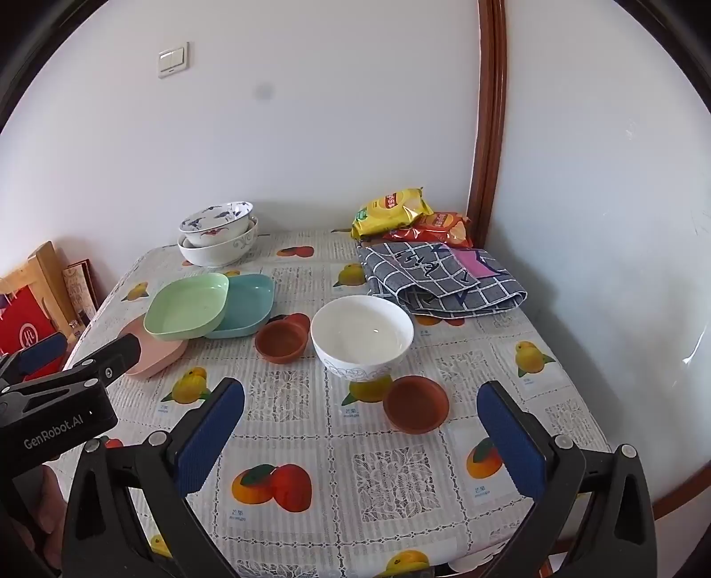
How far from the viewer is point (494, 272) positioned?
0.472 meters

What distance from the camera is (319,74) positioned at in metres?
0.474

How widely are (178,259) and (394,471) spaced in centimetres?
65.9

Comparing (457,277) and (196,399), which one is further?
(457,277)

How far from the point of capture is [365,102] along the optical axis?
53.4cm

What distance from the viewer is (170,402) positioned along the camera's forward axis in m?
0.282

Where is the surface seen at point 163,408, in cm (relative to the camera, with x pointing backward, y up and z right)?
(-27.1, -13.8, -26.0)

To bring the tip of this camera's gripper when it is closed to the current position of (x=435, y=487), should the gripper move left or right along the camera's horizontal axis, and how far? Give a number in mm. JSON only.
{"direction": "right", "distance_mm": 75}

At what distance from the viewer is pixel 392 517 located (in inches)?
7.97

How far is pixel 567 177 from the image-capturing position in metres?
0.393

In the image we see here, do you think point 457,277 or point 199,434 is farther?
point 457,277

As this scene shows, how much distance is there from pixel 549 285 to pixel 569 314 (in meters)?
0.083

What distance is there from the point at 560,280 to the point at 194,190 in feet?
2.962

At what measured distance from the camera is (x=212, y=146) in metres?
0.529

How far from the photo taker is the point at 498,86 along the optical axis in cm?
47.4

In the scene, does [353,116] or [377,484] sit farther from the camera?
[353,116]

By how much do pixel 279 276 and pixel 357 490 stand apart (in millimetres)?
392

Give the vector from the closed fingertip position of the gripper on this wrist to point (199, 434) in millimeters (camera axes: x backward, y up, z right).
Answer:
(65, -2, -49)

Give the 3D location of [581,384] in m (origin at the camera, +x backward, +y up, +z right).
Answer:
(-0.406, -0.164, 0.447)

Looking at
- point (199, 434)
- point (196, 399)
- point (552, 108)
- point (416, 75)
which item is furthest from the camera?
point (416, 75)

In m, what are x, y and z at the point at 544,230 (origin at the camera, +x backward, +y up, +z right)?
(-0.495, 0.162, 0.408)

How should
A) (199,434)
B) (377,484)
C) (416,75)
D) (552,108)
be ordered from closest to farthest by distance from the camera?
1. (199,434)
2. (377,484)
3. (552,108)
4. (416,75)

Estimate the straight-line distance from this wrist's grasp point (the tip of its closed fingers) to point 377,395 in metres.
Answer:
0.201

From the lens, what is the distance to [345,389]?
0.325m

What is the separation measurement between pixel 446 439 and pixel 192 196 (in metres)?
0.767

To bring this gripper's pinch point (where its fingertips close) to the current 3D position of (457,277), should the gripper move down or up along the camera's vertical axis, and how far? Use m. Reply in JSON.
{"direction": "up", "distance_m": 0.083}

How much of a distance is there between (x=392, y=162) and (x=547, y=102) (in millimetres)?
428
